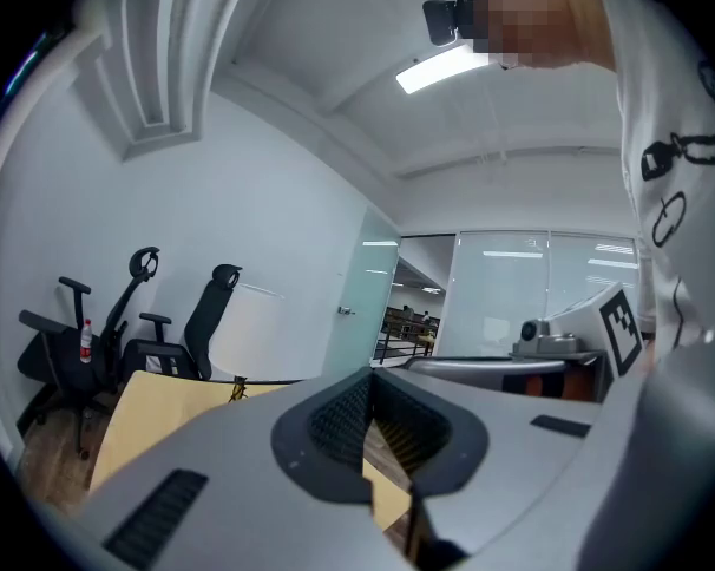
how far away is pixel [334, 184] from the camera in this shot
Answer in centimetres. Pixel [334, 184] lies at roughly 179.0 centimetres from the camera.
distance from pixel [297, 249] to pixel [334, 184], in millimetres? As the crow flies, pixel [297, 249] to pixel [334, 184] is 848 millimetres.
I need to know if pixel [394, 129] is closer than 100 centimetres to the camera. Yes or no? No.
